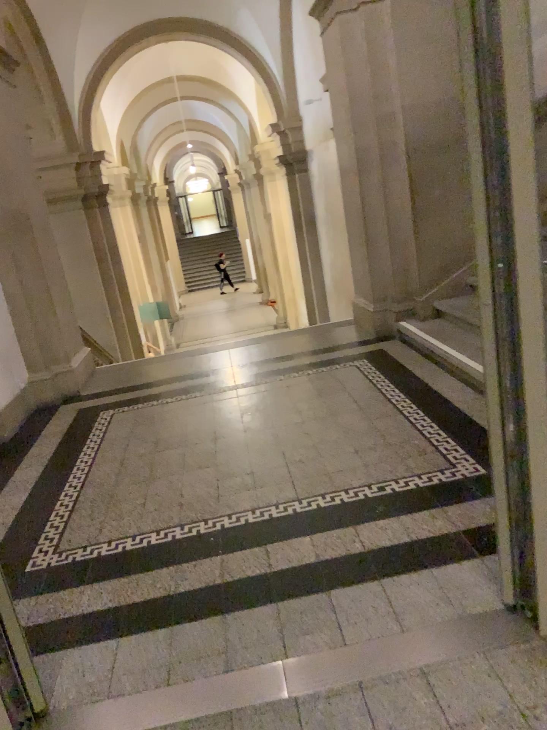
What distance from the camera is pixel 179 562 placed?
2.67 metres

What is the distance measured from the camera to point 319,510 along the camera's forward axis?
2.89 metres

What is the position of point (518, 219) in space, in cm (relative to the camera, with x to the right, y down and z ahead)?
(63, -35, 154)

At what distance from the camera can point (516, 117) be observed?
1514mm

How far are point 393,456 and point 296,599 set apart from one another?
1230 millimetres

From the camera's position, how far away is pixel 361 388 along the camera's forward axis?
176 inches

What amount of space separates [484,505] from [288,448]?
4.23 ft

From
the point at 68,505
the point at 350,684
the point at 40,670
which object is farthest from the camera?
the point at 68,505

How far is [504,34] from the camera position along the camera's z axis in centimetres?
154

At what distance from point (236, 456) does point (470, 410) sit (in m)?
1.44

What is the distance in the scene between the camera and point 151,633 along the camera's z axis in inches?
88.1

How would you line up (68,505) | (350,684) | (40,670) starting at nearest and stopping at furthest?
1. (350,684)
2. (40,670)
3. (68,505)

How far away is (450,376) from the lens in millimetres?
4258

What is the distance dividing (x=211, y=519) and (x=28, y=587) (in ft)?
2.82

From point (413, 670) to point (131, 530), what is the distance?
1.60 metres

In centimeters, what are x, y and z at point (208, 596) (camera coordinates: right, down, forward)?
(-25, 95, 240)

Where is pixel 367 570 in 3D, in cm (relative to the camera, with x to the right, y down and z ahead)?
(38, 84, 239)

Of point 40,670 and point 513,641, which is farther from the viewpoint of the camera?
point 40,670

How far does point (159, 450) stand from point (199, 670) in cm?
201

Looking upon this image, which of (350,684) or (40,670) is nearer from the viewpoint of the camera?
(350,684)

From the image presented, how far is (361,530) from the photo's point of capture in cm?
267

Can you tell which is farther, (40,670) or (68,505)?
(68,505)

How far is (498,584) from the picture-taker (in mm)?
2080
